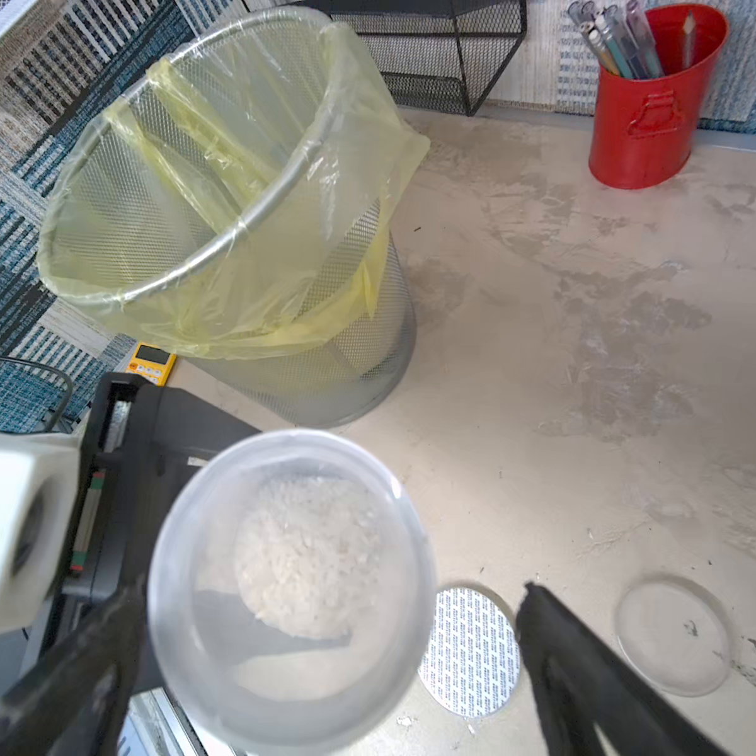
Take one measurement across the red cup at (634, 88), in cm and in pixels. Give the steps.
Physical size ≈ 9.3 cm
Endpoints: (599, 77), (700, 110)
Size in the image = √((700 - 599)² + (110 - 77)²) = 106 px
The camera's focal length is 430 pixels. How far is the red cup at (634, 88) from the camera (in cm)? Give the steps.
Distance = focal length × physical size / size in the image = 430 × 9.3 / 106 = 37.7 cm
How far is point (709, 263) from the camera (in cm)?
39.3
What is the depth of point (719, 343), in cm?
36.3
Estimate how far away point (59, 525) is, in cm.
9.6
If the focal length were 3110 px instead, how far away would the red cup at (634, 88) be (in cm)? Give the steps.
Distance = focal length × physical size / size in the image = 3110 × 9.3 / 106 = 272.9 cm
